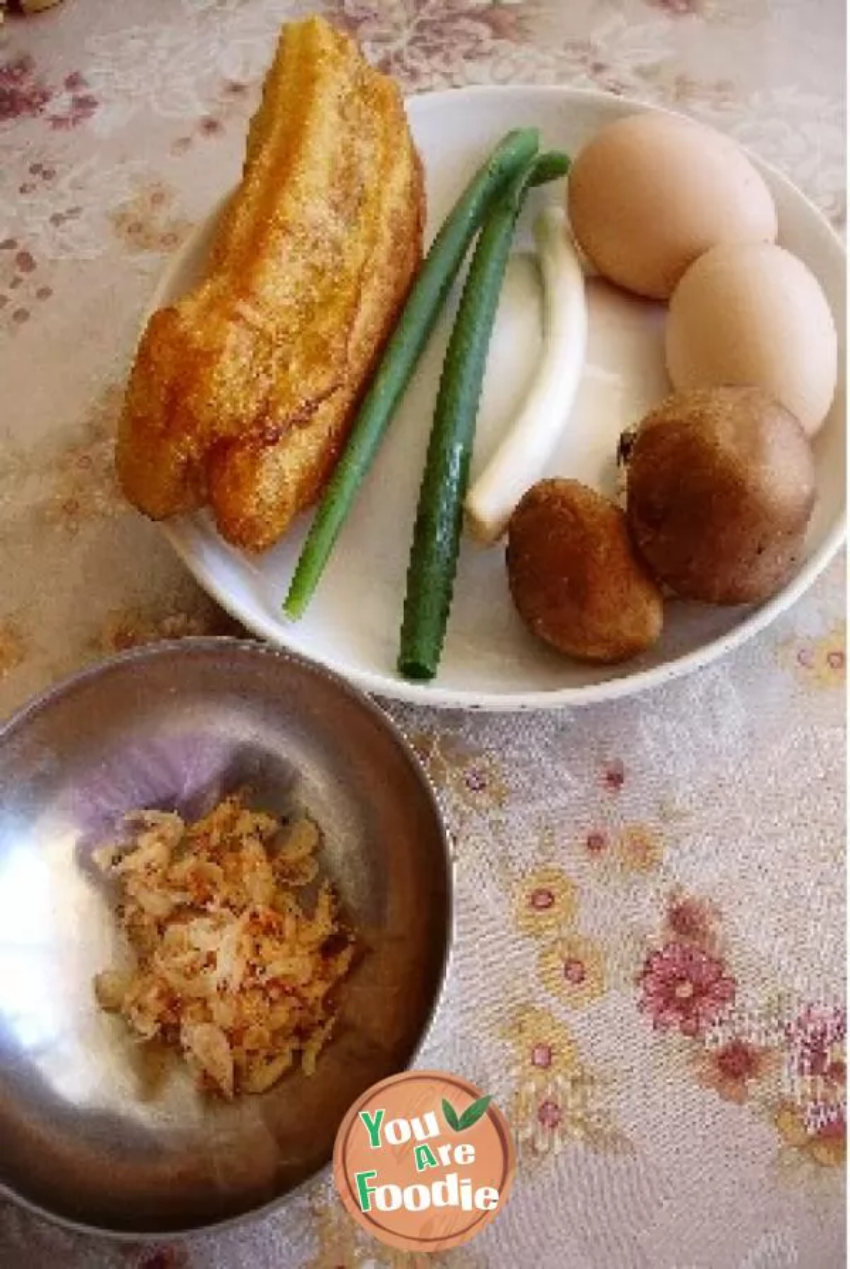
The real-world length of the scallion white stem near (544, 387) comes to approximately 0.090 meters.
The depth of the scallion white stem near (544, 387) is 0.580 meters.
